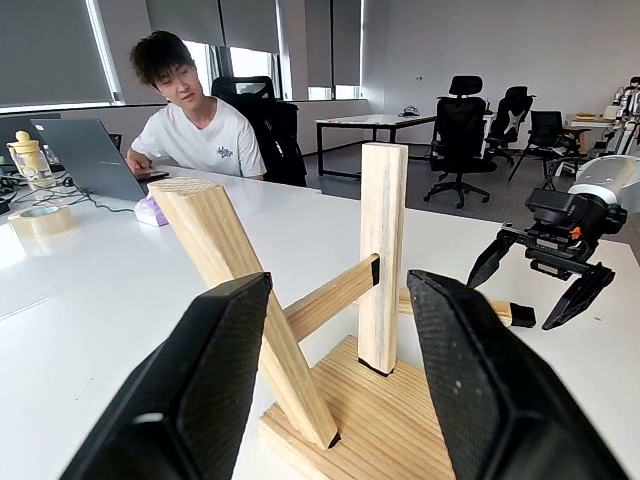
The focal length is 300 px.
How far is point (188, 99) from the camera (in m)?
1.04
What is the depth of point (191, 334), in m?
0.06
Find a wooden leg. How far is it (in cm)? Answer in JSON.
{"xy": [383, 160], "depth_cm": 24.5}
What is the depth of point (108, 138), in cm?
77.0
